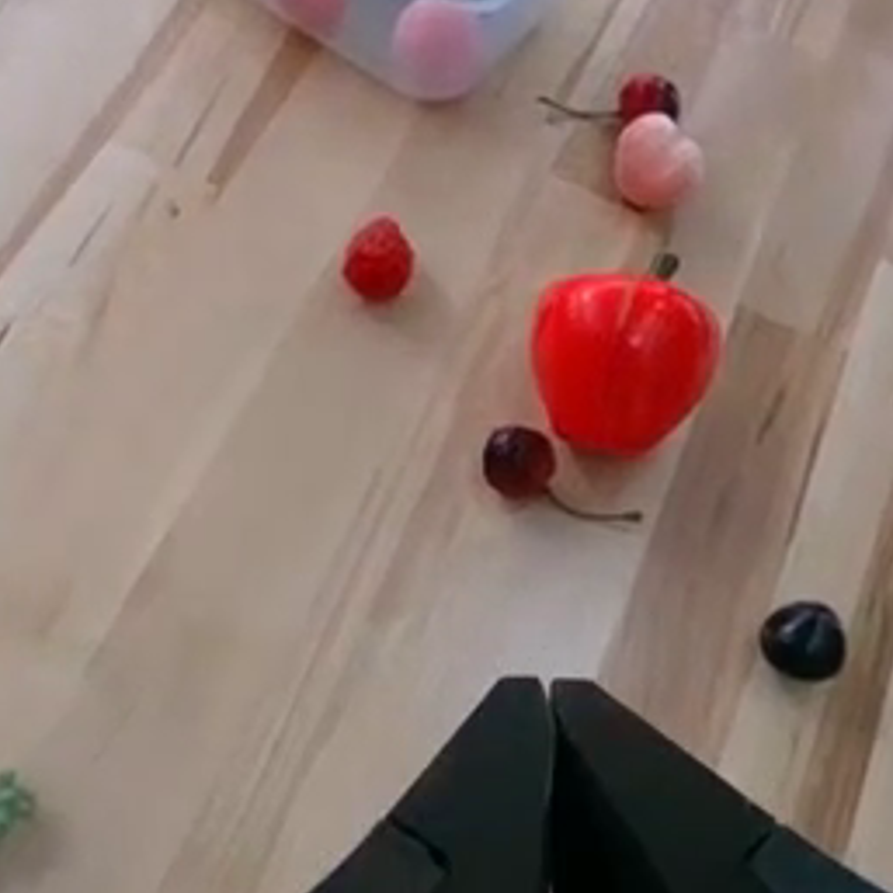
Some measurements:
Query: Reading the image from its left edge, does the strawberry at (380, 258) come later than the cherry at (519, 456)?
Result: no
Query: From the viewpoint of someone facing the lens, which side is the cherry at (519, 456) on when compared to the strawberry at (380, 258), right or left?
Result: left
Query: Which of the cherry at (519, 456) or the strawberry at (380, 258) survives longer if the picture is cropped upward from its bottom?
Result: the strawberry
